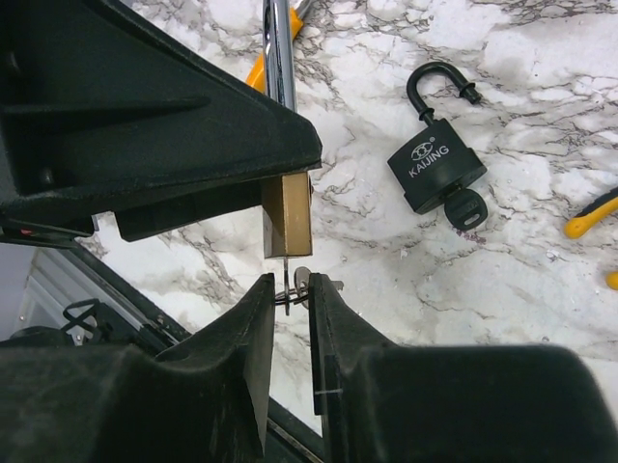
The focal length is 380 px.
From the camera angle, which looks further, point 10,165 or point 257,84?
point 257,84

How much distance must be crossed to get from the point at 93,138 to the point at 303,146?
58mm

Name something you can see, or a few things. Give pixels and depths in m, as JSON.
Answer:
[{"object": "black KAIJING padlock", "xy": [436, 174], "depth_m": 0.264}]

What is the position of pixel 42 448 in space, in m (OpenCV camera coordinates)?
(-0.022, 0.017, 0.030)

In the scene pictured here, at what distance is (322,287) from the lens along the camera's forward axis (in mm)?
124

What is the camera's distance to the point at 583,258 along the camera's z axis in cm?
24.2

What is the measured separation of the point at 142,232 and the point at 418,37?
26.9 centimetres

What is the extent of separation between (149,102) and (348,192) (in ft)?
0.79

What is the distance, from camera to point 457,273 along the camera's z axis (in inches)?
11.01

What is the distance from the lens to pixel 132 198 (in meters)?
0.10

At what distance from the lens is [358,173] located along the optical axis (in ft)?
1.07

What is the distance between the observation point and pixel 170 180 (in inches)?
3.89

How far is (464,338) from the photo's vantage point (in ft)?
0.90

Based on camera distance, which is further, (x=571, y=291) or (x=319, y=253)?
(x=319, y=253)

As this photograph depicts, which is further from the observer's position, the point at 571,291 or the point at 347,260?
the point at 347,260

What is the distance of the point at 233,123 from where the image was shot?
0.11 metres

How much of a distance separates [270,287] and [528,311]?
20.8 cm

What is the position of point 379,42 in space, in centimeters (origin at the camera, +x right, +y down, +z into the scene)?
(5.8, -16.6, 32.6)
